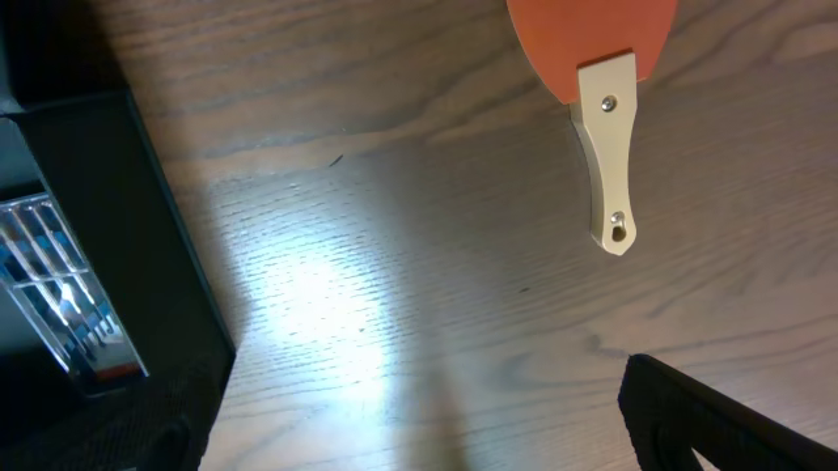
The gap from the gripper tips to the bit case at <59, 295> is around 25.9 centimeters.
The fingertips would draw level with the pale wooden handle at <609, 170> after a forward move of 18.4 centimeters.
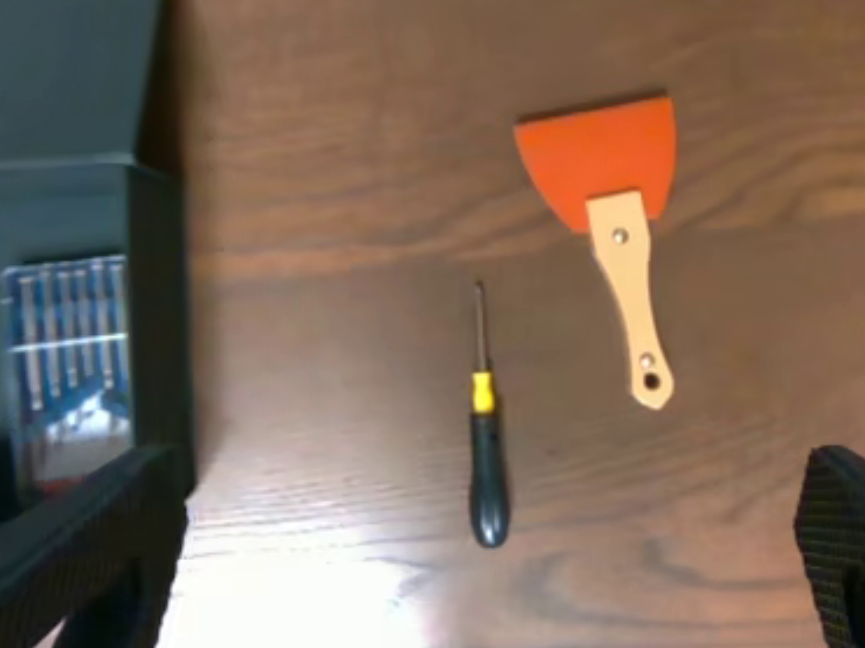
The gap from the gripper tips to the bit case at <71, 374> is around 41.3 centimeters.
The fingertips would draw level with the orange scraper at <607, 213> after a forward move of 34.4 centimeters.
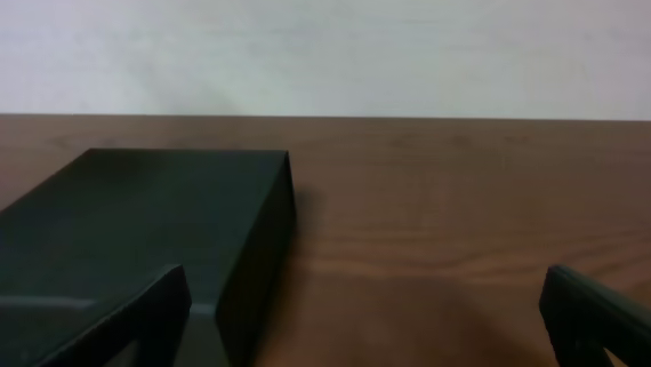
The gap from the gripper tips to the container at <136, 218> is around 23.8 centimeters.
